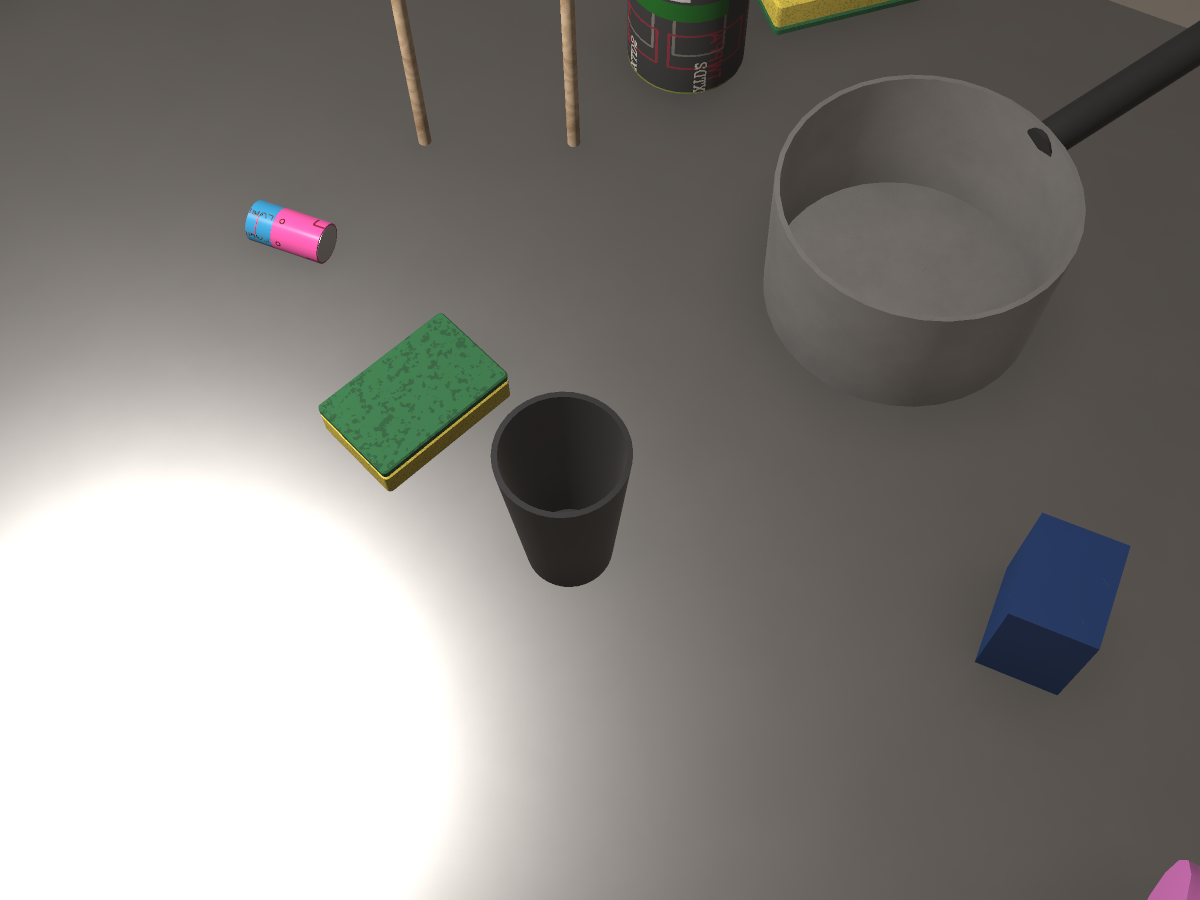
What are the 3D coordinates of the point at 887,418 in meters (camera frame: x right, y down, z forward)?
(0.167, -0.018, 0.799)

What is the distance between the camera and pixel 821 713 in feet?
2.35

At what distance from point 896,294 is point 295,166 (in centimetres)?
39.3

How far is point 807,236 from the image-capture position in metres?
0.85

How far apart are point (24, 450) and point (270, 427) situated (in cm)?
14.2

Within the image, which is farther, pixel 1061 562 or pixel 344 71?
pixel 344 71

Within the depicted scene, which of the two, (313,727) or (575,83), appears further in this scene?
(575,83)

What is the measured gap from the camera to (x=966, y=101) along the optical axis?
2.626 feet

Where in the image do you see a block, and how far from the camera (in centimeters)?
(1053, 604), 66.8 centimeters

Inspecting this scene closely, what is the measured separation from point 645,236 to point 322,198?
0.21m

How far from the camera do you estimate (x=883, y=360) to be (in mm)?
761

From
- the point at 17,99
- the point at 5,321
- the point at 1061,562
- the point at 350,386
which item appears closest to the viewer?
the point at 1061,562

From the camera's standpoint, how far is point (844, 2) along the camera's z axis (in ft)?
3.05

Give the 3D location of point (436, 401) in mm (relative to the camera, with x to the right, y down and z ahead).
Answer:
(-93, -28, 779)

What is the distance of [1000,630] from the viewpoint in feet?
2.25

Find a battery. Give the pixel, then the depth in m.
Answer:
(291,231), 0.837 m

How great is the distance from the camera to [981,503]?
0.77m

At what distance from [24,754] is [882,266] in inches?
22.06

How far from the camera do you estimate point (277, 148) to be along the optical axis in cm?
89.8
